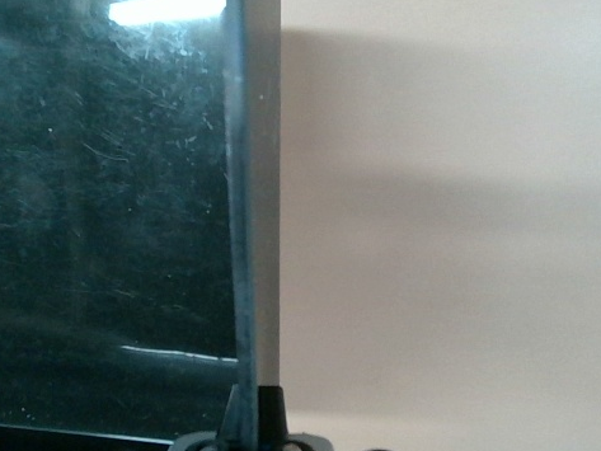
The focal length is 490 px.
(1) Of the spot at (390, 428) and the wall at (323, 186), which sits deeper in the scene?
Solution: The spot at (390, 428)
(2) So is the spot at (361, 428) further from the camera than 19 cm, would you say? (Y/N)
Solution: Y
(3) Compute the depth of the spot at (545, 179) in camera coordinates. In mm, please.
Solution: About 330 mm
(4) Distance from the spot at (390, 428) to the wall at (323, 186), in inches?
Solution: About 8.0 in
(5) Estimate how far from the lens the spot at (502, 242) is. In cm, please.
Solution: About 34.2 cm
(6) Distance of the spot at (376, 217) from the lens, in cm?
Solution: About 33.6 cm
